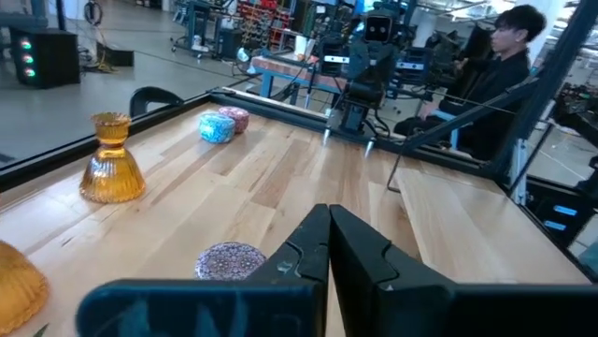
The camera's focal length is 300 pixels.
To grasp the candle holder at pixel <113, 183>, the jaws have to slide left.
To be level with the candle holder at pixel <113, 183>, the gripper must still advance 0.220 meters.
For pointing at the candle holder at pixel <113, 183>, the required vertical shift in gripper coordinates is down.
